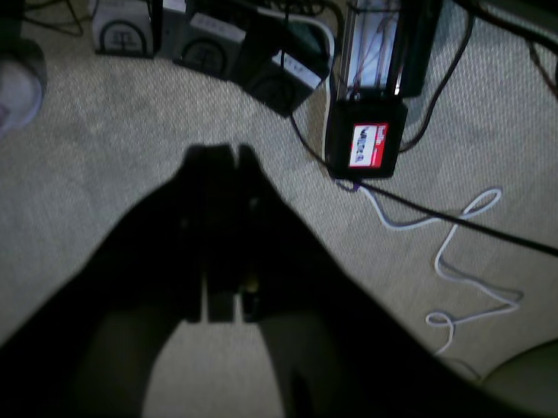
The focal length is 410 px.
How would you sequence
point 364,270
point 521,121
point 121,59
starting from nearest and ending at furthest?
point 121,59
point 521,121
point 364,270

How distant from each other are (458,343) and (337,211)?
60.3cm

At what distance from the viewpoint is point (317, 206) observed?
2.931ft

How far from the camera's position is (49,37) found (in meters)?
0.633

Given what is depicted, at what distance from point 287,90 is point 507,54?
0.381 meters

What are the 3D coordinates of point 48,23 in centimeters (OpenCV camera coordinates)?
(-37.8, -30.5, 62.1)

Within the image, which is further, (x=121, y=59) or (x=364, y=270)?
(x=364, y=270)

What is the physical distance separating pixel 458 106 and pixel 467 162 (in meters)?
0.129

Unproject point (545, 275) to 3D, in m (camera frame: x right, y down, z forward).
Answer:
(0.619, 0.156, 1.085)

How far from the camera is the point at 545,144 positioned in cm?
86.5

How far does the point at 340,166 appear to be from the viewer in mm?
742

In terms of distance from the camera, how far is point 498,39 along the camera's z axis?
731mm

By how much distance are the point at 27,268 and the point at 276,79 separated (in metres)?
0.744

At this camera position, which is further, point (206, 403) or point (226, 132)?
point (206, 403)

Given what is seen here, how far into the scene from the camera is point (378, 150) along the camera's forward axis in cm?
71.9

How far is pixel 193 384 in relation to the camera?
1.129 metres

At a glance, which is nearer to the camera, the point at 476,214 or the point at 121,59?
the point at 121,59

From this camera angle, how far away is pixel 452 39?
72.6 centimetres

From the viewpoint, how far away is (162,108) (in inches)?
28.62

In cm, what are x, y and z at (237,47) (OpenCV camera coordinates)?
(-6.5, -24.5, 61.8)

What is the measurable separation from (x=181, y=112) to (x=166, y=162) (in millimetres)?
111

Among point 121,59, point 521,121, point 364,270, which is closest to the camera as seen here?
point 121,59

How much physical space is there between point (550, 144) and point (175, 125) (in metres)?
0.711
